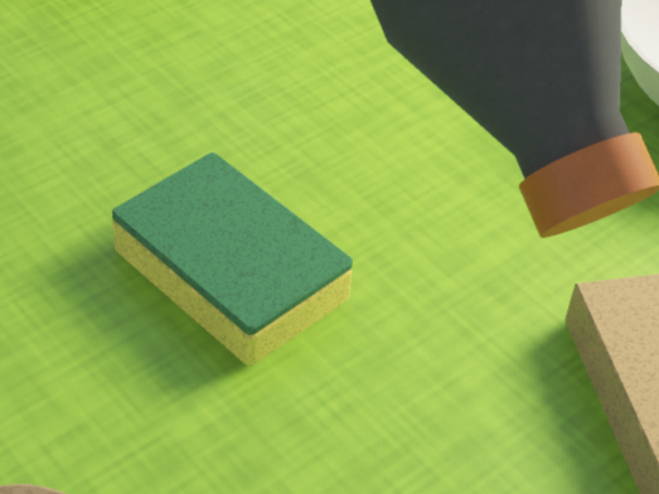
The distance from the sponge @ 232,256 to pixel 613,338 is 18.2 cm.
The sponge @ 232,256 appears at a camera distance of 65.2 cm.
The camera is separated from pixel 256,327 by 62.2 cm.
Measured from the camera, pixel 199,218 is 66.9 cm away.
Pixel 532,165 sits 31.4 cm from the camera.
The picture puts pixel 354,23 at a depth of 83.6 cm.
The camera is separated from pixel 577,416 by 63.3 cm.
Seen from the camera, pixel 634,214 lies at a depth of 73.0 cm.
